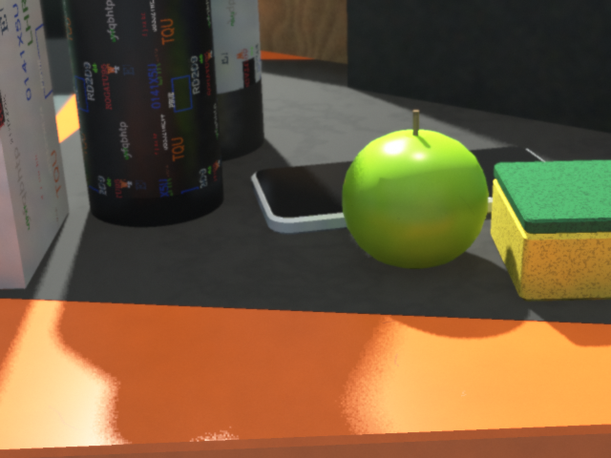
### Does the spot at column 79, row 68 appear deeper in the image than the spot at column 39, row 335? (Y/N)
Y.

### In this picture, how far from the camera is the spot at column 303, row 6 in metres?
0.698 m.

### Find which of the spot at column 281, row 428 and the spot at column 29, row 23 lies farther from the camera.
The spot at column 29, row 23.

### How far into the scene is the spot at column 28, row 239, counting from the camera in metres?
0.379 m.

### What's the camera's distance to the spot at column 56, row 31 in metres?
3.810 m.

### From the spot at column 281, row 428, how far is the spot at column 79, row 68 in metres?
0.213 m.

### how far away is the spot at column 39, row 335 from the spot at column 28, row 239
Use metres.
0.057 m.

